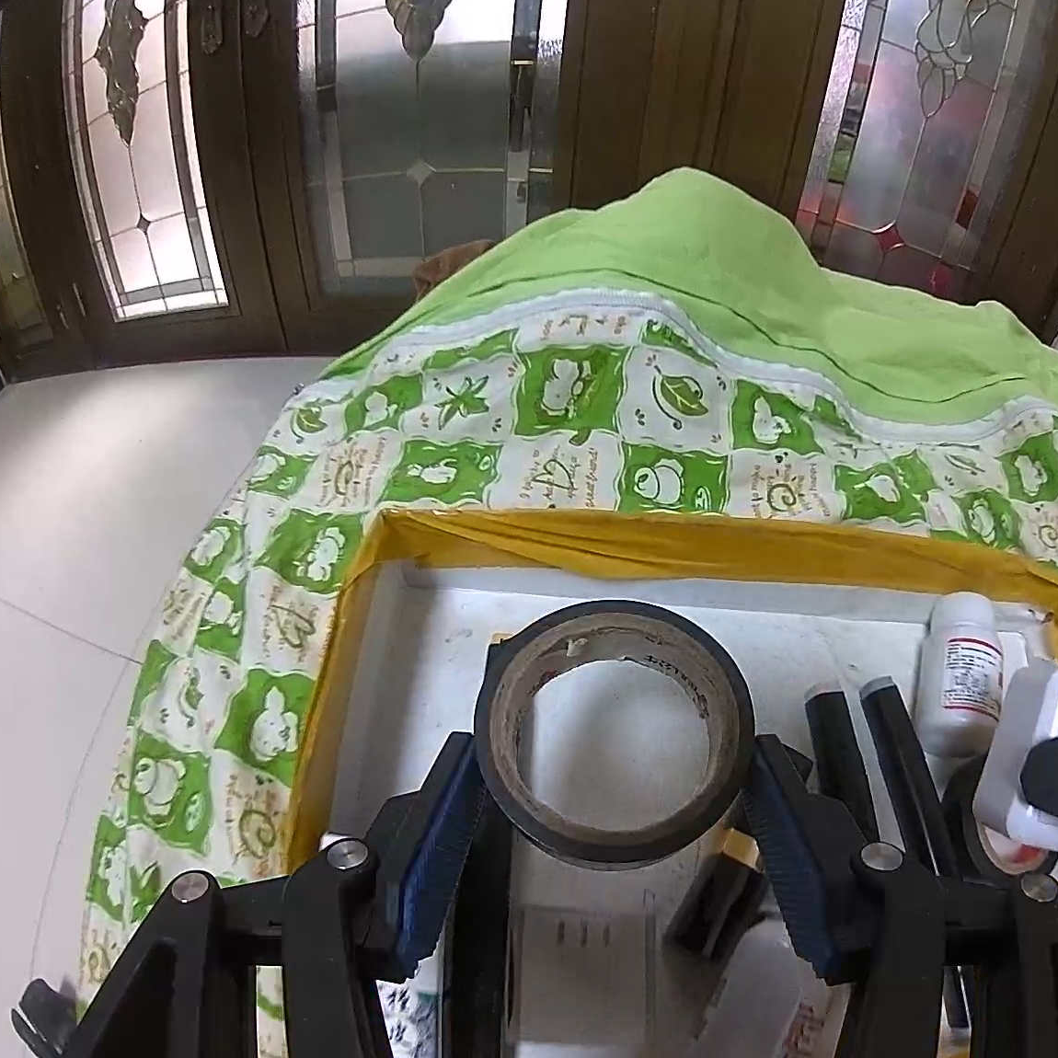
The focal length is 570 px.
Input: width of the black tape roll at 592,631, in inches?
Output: 2.2
